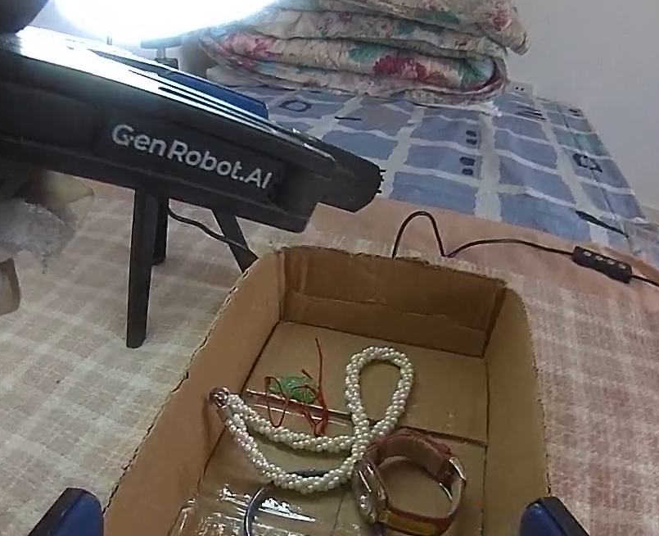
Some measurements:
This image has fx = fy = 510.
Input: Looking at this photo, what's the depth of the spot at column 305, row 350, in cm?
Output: 33.7
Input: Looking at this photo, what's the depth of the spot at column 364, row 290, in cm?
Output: 34.6
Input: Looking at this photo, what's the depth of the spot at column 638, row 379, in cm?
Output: 33.6
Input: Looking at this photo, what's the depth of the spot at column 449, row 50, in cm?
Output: 99.9
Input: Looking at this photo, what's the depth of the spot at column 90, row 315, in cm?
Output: 37.4
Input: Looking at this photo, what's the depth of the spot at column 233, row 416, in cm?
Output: 24.6
